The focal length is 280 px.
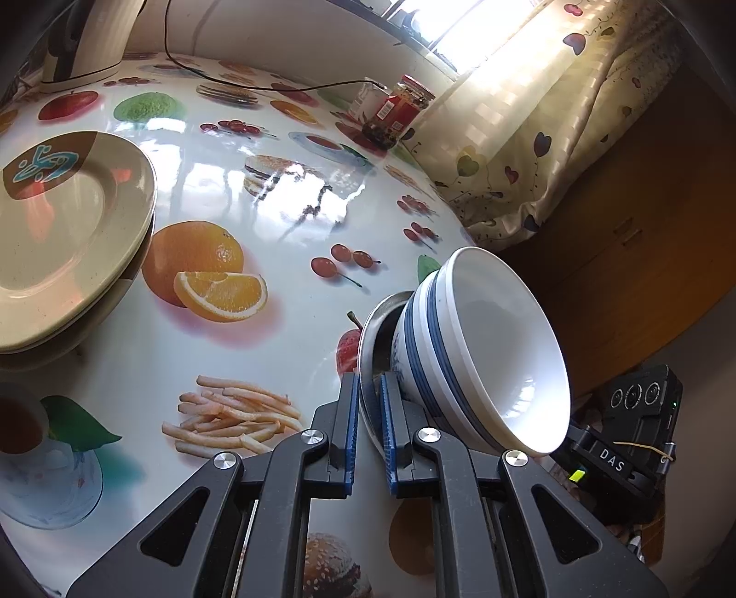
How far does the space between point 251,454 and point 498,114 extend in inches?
26.62

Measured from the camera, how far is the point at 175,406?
0.10 m

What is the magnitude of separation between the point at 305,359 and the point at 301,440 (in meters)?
0.08

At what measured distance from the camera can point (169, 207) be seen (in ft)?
0.47

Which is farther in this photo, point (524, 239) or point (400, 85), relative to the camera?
point (524, 239)

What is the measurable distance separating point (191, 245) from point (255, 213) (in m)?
0.06

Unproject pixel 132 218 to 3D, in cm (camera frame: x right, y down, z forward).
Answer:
(-11.0, -4.3, 9.5)

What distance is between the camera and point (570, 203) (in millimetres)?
782

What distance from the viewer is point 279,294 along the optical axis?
16.4cm

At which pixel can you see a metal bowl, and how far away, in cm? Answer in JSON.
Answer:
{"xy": [368, 341], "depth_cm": 12.7}

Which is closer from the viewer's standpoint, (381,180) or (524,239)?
(381,180)

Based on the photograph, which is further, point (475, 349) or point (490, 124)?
point (490, 124)

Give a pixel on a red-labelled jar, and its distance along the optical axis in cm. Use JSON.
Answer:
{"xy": [398, 113], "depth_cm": 37.5}

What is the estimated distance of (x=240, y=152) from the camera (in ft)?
0.70

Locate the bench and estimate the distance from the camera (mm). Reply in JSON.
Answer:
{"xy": [258, 193], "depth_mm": 198}

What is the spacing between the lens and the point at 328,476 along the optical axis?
6.6 cm

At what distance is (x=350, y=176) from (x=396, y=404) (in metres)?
0.28

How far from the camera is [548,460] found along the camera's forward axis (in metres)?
0.24

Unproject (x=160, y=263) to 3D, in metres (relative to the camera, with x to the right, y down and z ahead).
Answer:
(-0.114, -0.025, 0.125)

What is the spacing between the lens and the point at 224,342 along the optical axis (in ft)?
0.43
